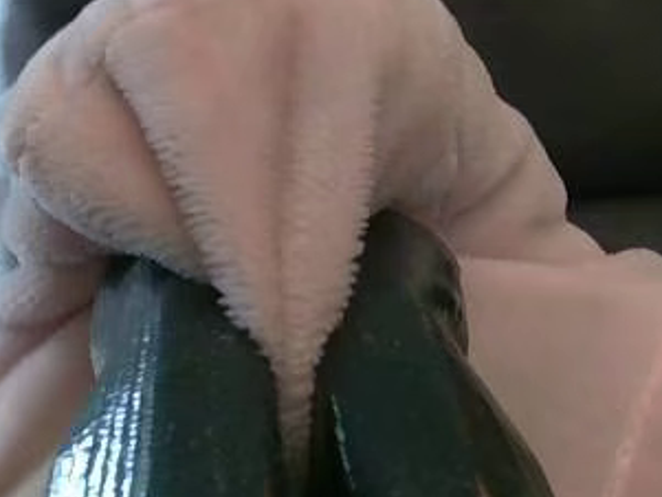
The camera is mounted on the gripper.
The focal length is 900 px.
**Question:** How far is the point at (x=58, y=174) from where the picture was taken? In centimetres, please. Roughly is fine. Tell me briefly.
**Answer:** Approximately 7 cm.

**Question:** What distance separates the point at (x=284, y=185) from the camera? In centimetres, please. Roughly is fine. Tell me briefly.
**Answer:** 7 cm or so.

**Question:** What is the distance between the camera and the point at (x=320, y=295)? In centimetres, please. Roughly is fine. Tell me briefly.
**Answer:** Approximately 7 cm.

**Question:** If I drew a straight line from the point at (x=284, y=185) to the point at (x=58, y=174), how long would it be? In centimetres, please. Roughly is fine. Tell me briefly.
**Answer:** approx 2 cm

**Question:** What depth does the camera see the point at (x=320, y=159) at? In centimetres, please. Roughly is fine. Tell me briefly.
**Answer:** Around 7 cm.

